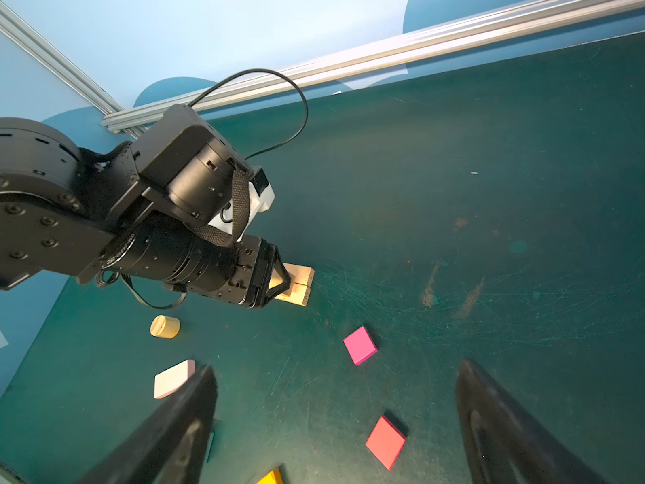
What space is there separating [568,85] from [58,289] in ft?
3.424

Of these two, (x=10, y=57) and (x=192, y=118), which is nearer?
(x=192, y=118)

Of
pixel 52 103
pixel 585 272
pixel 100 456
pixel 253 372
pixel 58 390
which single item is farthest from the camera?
pixel 52 103

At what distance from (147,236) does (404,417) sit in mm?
298

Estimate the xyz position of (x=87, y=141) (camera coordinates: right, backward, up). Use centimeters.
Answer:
(-60.2, -70.1, 24.4)

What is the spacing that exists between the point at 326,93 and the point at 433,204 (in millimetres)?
341

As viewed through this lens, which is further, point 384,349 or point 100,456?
point 100,456

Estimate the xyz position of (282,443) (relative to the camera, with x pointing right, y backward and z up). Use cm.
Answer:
(-4.7, -34.2, -22.3)

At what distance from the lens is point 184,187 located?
194mm

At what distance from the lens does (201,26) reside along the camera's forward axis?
0.507m

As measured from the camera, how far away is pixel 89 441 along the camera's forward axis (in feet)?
1.481

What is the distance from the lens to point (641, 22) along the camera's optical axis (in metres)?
0.352

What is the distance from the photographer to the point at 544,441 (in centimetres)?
6.4

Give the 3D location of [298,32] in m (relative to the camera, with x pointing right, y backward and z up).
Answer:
(-0.043, -0.478, 0.360)

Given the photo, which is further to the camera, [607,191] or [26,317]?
[26,317]

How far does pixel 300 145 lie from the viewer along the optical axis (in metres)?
0.537

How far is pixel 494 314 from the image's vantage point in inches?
12.07

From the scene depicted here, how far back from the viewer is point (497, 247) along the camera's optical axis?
330 millimetres

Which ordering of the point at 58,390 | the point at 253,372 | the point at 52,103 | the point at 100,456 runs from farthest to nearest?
the point at 52,103 → the point at 58,390 → the point at 100,456 → the point at 253,372

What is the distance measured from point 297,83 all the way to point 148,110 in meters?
0.405

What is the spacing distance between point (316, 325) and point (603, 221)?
0.357 m

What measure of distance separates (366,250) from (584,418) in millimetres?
264

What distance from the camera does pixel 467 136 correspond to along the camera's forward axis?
0.403m
